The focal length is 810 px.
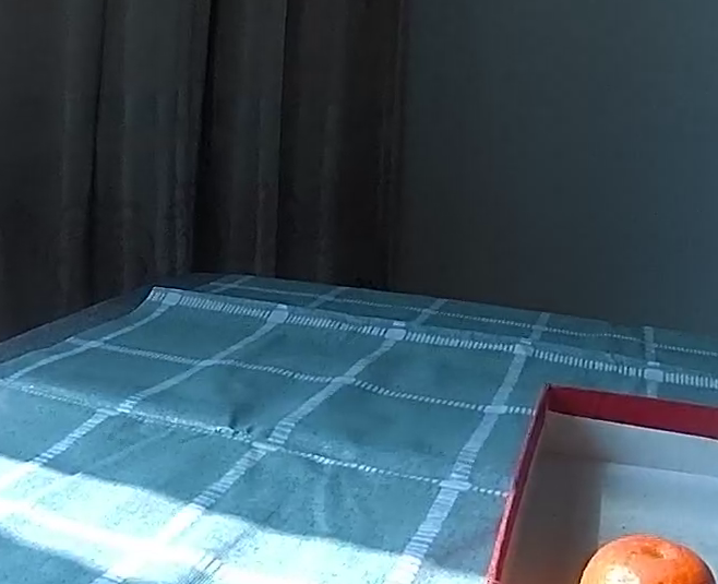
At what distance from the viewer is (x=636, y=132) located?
1.179 metres

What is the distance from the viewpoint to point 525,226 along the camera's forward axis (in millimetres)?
1299

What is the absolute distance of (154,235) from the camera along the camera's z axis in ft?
3.025

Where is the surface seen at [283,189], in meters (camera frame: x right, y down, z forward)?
(-0.117, -0.158, 1.245)

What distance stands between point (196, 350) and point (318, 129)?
0.775 m

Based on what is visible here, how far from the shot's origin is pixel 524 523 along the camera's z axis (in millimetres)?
309

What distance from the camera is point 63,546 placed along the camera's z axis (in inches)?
10.84

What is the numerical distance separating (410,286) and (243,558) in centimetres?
114.8

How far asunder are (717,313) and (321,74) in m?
0.702

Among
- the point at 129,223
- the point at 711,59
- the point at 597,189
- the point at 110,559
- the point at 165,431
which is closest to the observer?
the point at 110,559

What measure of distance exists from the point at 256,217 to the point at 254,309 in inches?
19.36

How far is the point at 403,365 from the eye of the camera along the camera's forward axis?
50.4cm

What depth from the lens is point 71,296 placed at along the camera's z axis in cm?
89.5

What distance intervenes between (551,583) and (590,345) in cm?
33.4

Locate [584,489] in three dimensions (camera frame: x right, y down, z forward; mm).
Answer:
(98, 85, 339)

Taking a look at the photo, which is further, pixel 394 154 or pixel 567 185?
pixel 394 154

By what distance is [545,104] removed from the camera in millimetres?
1252

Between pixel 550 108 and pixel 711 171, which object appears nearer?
pixel 711 171

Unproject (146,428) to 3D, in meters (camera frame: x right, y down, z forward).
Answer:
(-0.104, 0.064, 0.385)

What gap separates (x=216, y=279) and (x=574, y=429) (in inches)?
16.99

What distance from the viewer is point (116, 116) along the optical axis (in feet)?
2.850

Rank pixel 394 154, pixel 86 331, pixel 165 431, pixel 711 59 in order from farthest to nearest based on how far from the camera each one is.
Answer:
pixel 394 154
pixel 711 59
pixel 86 331
pixel 165 431

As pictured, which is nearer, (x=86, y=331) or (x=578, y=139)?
(x=86, y=331)
